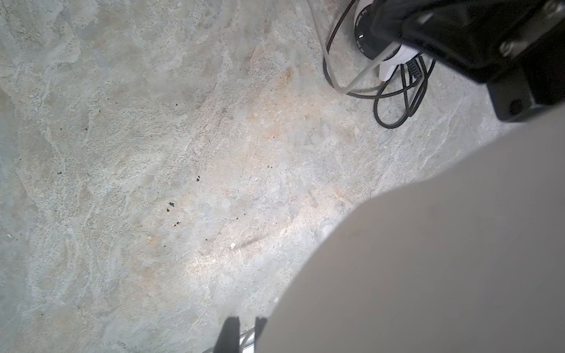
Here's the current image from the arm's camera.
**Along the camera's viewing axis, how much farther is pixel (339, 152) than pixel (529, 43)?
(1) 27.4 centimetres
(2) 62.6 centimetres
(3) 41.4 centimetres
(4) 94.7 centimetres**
1

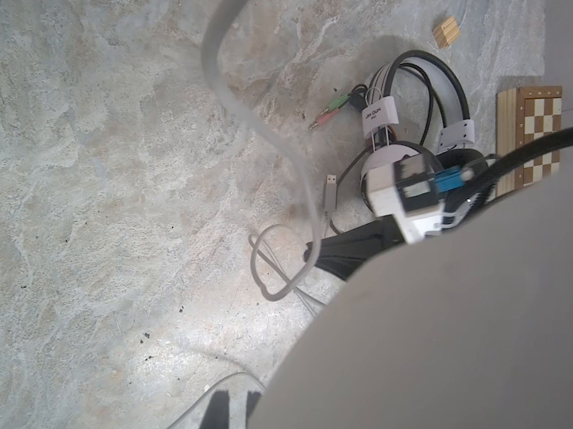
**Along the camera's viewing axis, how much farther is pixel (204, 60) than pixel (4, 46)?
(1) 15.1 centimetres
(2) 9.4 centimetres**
2

